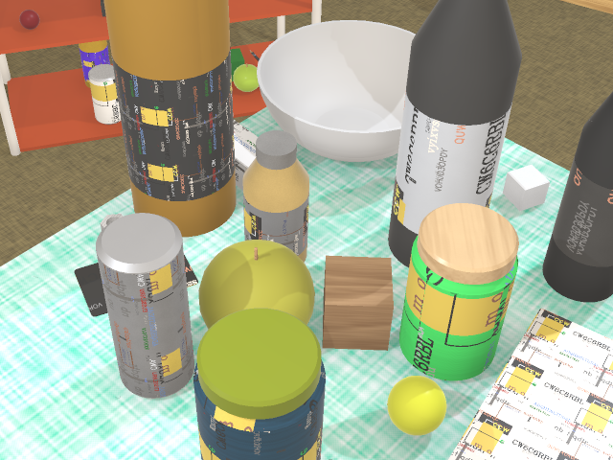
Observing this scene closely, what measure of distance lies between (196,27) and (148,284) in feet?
0.615

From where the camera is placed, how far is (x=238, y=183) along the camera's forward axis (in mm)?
795

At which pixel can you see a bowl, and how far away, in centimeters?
(339,87), 89.0 centimeters

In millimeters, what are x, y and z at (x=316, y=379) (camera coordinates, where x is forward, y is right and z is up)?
(474, 5, -78)

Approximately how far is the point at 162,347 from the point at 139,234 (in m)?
0.082

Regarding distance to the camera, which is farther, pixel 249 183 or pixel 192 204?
pixel 192 204

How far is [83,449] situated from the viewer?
605 mm

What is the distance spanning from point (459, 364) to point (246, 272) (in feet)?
0.529

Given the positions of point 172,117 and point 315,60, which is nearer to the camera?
point 172,117

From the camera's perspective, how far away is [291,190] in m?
0.671

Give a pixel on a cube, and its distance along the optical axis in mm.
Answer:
[357, 303], 640 mm

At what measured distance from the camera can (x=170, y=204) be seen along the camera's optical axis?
2.389ft

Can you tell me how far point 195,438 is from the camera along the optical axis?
2.013 ft

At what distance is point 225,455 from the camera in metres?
0.491

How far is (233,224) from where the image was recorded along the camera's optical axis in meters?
0.765

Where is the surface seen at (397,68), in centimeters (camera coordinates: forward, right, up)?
(87.8, 8.8, 15.6)

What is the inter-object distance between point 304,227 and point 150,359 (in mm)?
169

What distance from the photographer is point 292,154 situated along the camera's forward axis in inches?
25.99
